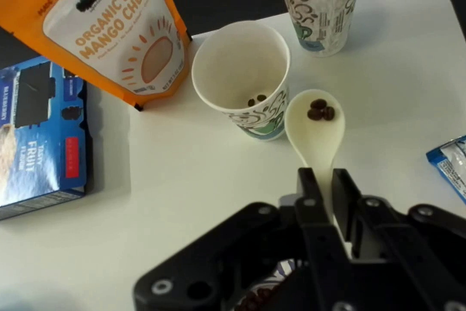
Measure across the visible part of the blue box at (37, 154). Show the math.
Physical size ≈ 19.9 cm
Opposite edges: (37, 57), (37, 209)
Apparent size = 209 − 57 = 152 px
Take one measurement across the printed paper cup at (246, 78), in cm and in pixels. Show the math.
Physical size ≈ 8.5 cm
Opposite edges: (191, 75), (288, 82)
Apparent size = √((288 − 191)² + (82 − 75)²) = 97 px
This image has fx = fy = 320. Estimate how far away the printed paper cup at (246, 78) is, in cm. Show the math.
Depth = focal length × physical size / apparent size = 320 × 8.5 / 97 = 28.0 cm
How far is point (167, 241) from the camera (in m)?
0.357
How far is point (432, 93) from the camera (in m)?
0.341
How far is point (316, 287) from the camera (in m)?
0.075
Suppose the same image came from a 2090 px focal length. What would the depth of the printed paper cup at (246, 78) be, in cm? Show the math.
Depth = focal length × physical size / apparent size = 2090 × 8.5 / 97 = 183.1 cm
